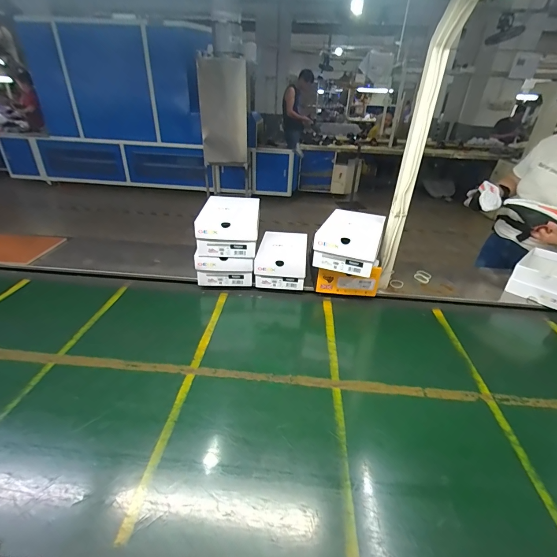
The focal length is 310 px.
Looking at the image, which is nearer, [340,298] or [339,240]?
[339,240]

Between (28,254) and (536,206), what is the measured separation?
2061 millimetres

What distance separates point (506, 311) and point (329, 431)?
912 millimetres

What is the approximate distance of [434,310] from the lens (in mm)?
1008

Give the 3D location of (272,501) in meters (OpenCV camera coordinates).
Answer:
(-0.011, 0.372, 0.518)

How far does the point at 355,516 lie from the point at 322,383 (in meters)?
0.272

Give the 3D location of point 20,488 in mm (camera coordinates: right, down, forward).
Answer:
(-434, 355, 522)

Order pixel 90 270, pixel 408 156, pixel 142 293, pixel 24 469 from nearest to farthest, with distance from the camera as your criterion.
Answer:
pixel 24 469, pixel 408 156, pixel 142 293, pixel 90 270

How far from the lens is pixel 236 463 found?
1.863 ft

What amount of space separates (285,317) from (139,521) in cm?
68.2

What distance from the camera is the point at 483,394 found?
725mm

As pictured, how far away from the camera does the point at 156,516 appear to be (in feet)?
1.608

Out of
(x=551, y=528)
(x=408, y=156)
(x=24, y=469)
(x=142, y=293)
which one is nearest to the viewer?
(x=551, y=528)

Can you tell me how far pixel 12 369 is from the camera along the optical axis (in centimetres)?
74.8

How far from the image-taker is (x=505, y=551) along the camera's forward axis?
0.460m

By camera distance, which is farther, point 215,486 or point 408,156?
point 408,156

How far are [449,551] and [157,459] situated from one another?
497mm

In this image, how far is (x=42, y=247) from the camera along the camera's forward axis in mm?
1360

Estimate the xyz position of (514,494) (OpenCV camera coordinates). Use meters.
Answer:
(0.400, 0.366, 0.525)

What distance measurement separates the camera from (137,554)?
44.7 centimetres

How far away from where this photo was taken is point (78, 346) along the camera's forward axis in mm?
834

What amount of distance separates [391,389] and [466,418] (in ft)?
0.509

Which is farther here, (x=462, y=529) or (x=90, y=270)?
(x=90, y=270)
